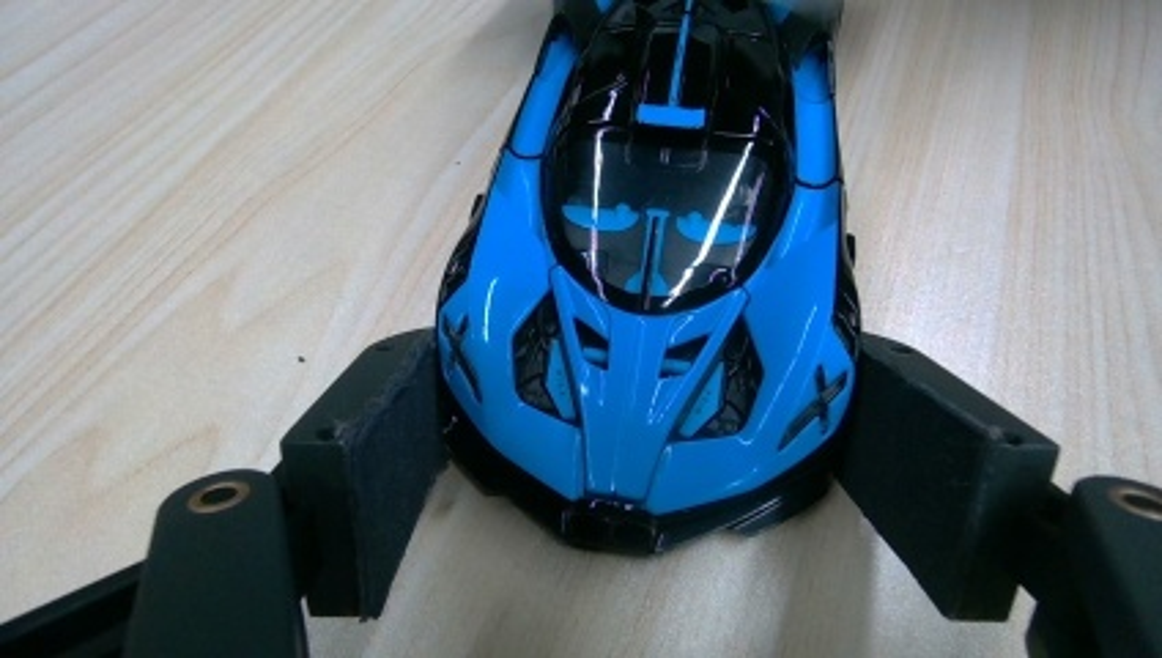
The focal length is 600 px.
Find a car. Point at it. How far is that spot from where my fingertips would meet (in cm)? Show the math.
Where the fingertips would meet: at (631, 368), depth ≈ 11.4 cm
Car: at (648, 305), depth ≈ 8.5 cm
Forward = object depth - fingertip depth = 8.5 - 11.4 = -2.9 cm
Right of the fingertips ≈ 0.0 cm
Down from the fingertips ≈ -1.1 cm
Distance = √(forward² + right² + down²) = √((-2.9)² + 0.0² + (-1.1)²) = 3.1 cm
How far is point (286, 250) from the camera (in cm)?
13.4
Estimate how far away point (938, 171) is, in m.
0.137
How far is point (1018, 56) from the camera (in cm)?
15.6
